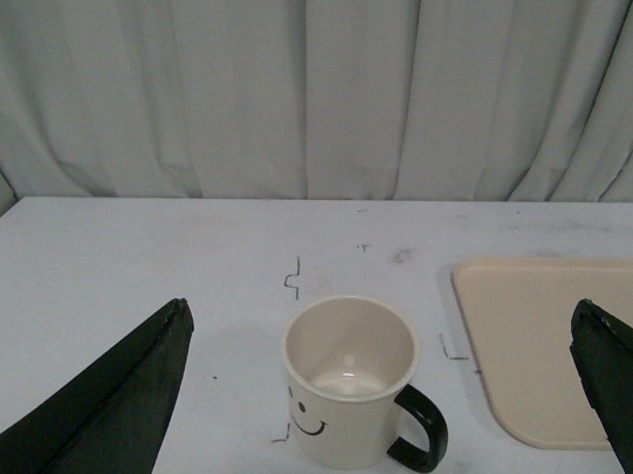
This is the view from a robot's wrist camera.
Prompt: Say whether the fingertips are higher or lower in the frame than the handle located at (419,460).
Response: higher

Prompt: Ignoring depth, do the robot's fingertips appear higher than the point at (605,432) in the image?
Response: yes

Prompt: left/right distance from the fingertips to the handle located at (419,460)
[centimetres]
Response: right 5.1 centimetres

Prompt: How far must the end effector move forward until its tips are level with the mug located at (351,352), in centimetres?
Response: 19.3 centimetres

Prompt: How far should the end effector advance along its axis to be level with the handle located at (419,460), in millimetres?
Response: 105 millimetres

